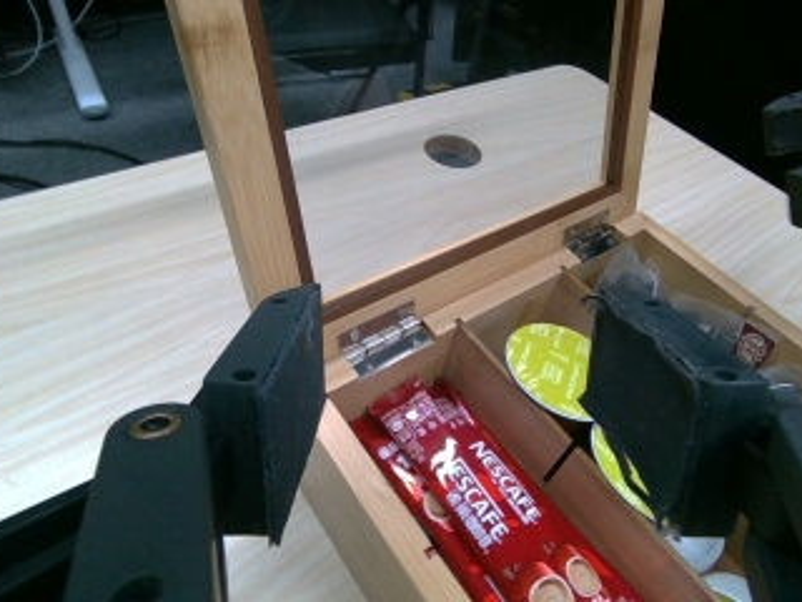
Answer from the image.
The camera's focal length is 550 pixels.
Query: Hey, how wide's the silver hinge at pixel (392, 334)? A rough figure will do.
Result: I'd estimate 0.02 meters.
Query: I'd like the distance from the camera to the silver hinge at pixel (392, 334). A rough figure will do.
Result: I'd say 0.23 meters.
